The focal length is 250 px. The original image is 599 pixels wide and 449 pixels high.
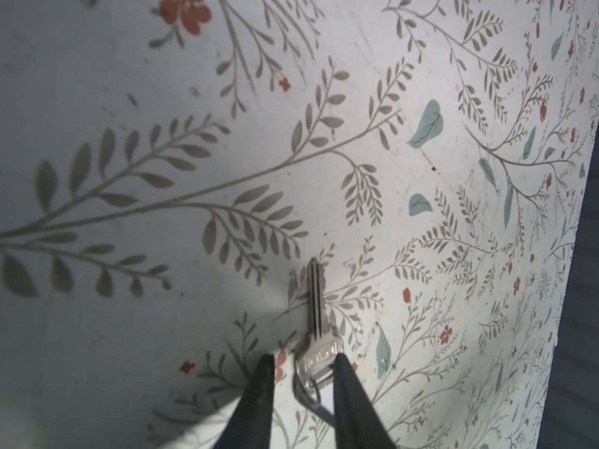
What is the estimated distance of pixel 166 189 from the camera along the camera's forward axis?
71 mm

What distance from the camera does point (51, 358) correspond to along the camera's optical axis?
6.3 cm

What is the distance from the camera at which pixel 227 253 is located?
83 millimetres

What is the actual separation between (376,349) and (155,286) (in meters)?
0.112

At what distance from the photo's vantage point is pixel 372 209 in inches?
4.64

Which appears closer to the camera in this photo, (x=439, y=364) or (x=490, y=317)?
(x=439, y=364)

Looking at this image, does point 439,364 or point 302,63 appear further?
point 439,364

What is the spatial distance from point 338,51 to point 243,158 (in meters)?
0.054

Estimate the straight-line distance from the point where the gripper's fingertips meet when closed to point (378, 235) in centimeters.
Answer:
6.6

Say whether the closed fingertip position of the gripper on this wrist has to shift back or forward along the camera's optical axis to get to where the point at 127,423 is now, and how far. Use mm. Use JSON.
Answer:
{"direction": "back", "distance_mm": 20}

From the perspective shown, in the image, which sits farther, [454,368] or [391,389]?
[454,368]

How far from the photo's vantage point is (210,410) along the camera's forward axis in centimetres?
8.8

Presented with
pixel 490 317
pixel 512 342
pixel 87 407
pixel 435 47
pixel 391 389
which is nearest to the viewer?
pixel 87 407

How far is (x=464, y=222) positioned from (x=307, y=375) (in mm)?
137

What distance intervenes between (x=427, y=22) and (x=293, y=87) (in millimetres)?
85

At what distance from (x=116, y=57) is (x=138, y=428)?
9.6 cm

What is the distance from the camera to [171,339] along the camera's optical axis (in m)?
0.077

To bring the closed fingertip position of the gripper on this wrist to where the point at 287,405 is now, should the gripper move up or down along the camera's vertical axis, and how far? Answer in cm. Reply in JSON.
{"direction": "down", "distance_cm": 2.0}

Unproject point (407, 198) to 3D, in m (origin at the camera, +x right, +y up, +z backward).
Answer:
(0.056, 0.013, -0.131)

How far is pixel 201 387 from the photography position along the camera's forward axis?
85 millimetres

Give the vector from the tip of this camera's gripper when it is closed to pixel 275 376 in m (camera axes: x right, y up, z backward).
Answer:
(-0.010, -0.006, -0.006)

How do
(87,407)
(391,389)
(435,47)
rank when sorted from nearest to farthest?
(87,407) → (435,47) → (391,389)

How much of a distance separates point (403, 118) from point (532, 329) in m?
0.330

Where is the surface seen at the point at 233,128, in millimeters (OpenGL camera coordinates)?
(-20, 28, -78)

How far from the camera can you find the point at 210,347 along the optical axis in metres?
0.084

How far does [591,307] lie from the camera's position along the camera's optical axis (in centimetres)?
39.1

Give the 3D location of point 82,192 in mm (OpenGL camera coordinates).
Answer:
(-52, 7, -62)
